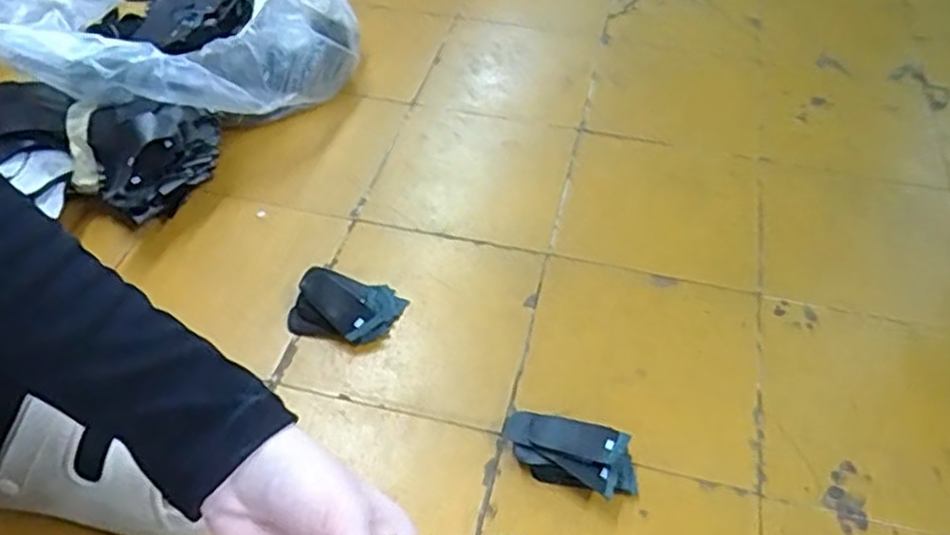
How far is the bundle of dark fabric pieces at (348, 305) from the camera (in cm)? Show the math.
Edges: (298, 285), (401, 315)
True size ≈ 9.7 cm
Apparent size = sqrt((401 - 298)^2 + (315 - 285)^2) = 107 px
Focal length ≈ 720 px
Distance from the camera = focal length * true size / apparent size = 720 * 9.7 / 107 = 65.3 cm
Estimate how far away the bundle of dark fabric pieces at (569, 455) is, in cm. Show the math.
Edges: (502, 435), (634, 469)
True size ≈ 10.5 cm
Apparent size = sqrt((634 - 502)^2 + (469 - 435)^2) = 136 px
Distance from the camera = focal length * true size / apparent size = 720 * 10.5 / 136 = 55.6 cm
